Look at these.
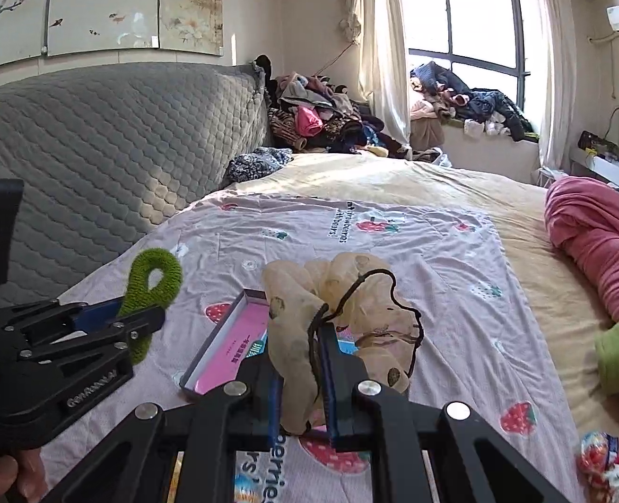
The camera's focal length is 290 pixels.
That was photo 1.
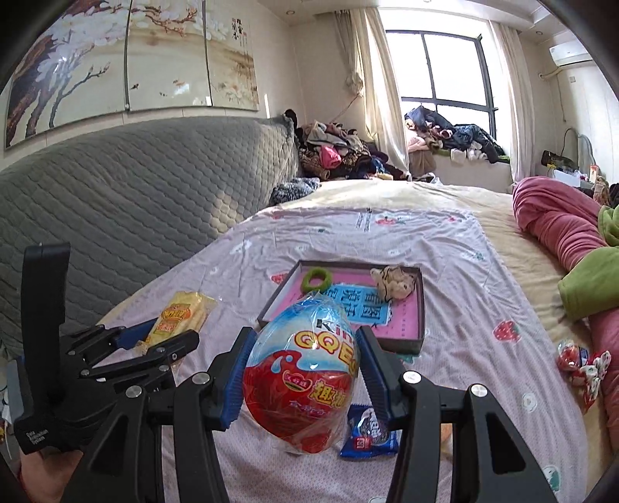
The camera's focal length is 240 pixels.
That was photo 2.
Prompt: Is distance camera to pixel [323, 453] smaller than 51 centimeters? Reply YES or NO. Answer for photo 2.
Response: YES.

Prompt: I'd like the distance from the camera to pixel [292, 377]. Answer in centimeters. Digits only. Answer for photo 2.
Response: 8.3

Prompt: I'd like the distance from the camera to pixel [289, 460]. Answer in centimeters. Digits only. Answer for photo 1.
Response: 28.5

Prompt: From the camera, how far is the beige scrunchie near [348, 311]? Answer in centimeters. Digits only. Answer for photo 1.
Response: 11.7

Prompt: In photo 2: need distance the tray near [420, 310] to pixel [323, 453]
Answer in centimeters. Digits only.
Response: 31.5

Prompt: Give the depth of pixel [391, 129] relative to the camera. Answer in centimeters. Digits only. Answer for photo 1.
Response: 219.6

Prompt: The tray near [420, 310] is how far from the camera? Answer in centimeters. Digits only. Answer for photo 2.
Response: 42.2

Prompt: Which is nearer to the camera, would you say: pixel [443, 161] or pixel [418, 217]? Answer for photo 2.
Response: pixel [418, 217]

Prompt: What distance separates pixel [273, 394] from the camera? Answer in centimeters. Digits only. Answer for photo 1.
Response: 7.9

